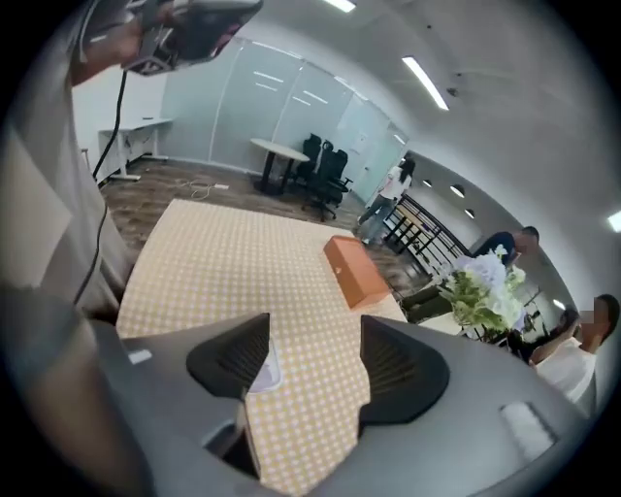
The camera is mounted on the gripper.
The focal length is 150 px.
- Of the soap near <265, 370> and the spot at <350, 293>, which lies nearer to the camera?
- the soap near <265, 370>
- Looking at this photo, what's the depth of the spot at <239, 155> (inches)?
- approximately 90.7 in
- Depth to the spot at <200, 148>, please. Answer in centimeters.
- approximately 192.5 cm
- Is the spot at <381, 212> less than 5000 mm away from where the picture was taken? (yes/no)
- yes
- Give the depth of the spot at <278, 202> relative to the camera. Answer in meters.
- approximately 2.234 m
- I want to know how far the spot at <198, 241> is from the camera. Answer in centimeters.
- approximately 33.4 cm
